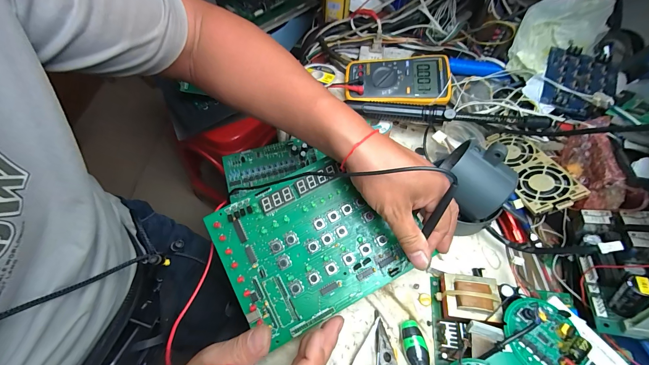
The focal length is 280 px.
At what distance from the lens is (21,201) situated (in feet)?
0.665

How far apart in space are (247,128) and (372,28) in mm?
385

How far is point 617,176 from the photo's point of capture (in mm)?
317

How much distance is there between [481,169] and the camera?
1.075 ft

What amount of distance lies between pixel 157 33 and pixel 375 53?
45.2cm

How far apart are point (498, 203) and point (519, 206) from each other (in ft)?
0.192

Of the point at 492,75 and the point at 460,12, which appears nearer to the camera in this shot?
the point at 492,75

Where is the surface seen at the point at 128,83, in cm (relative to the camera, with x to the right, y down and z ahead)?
(-100.1, -50.4, 140.8)

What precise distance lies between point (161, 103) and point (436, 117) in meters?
1.486

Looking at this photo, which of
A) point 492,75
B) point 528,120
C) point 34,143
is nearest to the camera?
point 34,143

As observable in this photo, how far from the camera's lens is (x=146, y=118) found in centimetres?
144.6

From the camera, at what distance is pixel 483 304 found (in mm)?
299

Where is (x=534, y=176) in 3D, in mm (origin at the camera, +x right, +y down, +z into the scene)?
(283, -8, 371)

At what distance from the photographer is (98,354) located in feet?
0.951

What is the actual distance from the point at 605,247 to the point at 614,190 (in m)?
0.078

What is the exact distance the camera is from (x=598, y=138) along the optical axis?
0.345 meters

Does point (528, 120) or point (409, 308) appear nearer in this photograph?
point (409, 308)

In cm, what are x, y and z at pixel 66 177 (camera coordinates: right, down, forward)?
(-20.8, -0.4, 22.3)

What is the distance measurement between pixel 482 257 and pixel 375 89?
1.025ft

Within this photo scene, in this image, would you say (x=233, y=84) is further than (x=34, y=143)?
Yes

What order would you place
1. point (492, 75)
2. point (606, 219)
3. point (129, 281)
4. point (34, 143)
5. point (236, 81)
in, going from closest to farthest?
point (34, 143) < point (236, 81) < point (606, 219) < point (129, 281) < point (492, 75)

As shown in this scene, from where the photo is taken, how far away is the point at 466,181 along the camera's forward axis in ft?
1.115

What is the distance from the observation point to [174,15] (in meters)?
0.249
